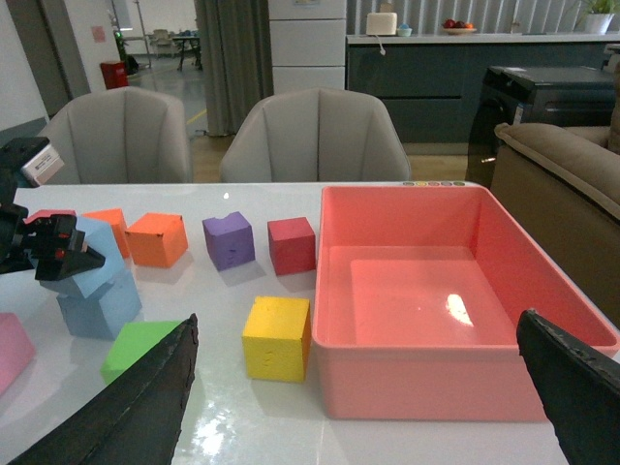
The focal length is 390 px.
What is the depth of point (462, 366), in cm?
31.2
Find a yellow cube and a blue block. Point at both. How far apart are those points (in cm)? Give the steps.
Yellow cube: pixel (276, 333), depth: about 37.6 cm
Blue block: pixel (98, 317), depth: about 43.7 cm
Gap across the image: about 20.9 cm
Depth gap = 43.7 - 37.6 = 6.1 cm
Total distance = sqrt(gap across the image^2 + depth gap^2) = sqrt(20.9^2 + 6.1^2) = 21.8 cm
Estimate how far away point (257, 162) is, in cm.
101.3
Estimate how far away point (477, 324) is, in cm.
47.2
